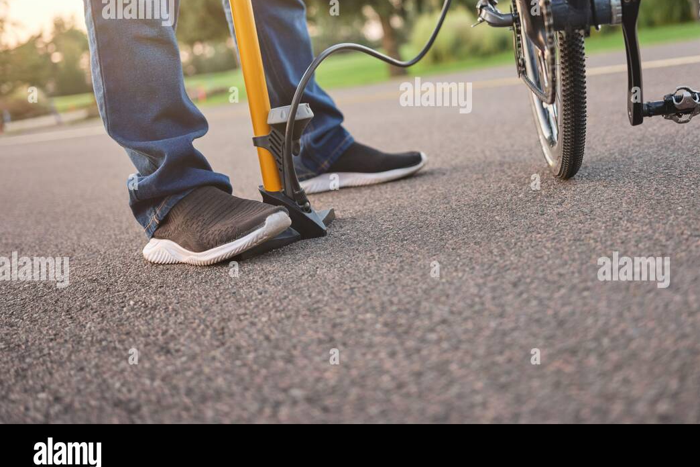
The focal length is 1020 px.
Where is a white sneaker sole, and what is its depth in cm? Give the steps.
Pixel: (218, 251)
Opposite edges: (147, 260), (288, 225)
Size in the image = sqrt((288 - 147)**2 + (260 - 225)**2) = 145 px
True size ~ 22.8 cm
Depth = focal length * true size / size in the image = 1020 * 22.8 / 145 = 160.4 cm
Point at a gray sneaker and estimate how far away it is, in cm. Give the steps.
Pixel: (214, 229)
Opposite edges: (142, 249), (287, 213)
Size in the image = sqrt((287 - 142)**2 + (249 - 213)**2) = 149 px
True size ~ 23.8 cm
Depth = focal length * true size / size in the image = 1020 * 23.8 / 149 = 162.9 cm
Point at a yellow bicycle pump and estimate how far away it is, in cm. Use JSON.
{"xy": [252, 50], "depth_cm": 164.9}
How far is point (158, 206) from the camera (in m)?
1.682
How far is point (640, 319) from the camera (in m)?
1.190
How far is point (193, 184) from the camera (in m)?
1.679
